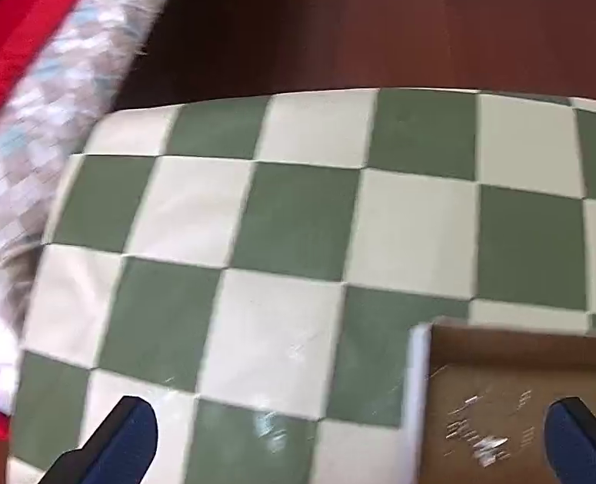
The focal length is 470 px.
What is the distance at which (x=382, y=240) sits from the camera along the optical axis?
0.930 ft

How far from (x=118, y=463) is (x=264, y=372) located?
17.8cm

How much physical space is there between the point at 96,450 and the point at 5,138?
1.237 ft

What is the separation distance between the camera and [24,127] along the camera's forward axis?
1.210ft

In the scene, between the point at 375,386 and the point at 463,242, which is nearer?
the point at 375,386

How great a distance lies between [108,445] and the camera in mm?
86

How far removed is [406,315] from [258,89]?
78.6 cm

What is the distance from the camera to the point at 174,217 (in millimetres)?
315

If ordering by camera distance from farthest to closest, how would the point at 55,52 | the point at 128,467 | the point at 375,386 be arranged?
the point at 55,52 > the point at 375,386 > the point at 128,467

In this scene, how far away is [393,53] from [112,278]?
32.65 inches

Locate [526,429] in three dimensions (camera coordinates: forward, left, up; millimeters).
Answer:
(222, -124, -103)

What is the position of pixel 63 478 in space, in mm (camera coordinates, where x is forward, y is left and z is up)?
(74, 46, -44)

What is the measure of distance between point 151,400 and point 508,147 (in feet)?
0.936

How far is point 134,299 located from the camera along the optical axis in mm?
295

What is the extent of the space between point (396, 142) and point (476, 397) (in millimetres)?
174

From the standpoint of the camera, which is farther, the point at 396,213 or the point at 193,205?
the point at 193,205

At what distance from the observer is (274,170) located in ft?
1.039

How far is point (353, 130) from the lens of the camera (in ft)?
1.050

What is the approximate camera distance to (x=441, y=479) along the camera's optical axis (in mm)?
221

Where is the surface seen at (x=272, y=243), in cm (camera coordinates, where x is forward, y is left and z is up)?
(29.5, 1.6, -0.1)

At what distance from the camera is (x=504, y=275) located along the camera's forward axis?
0.262m

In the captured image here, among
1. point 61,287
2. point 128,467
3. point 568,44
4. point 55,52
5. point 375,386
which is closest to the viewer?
point 128,467

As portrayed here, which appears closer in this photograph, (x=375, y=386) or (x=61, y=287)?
(x=375, y=386)
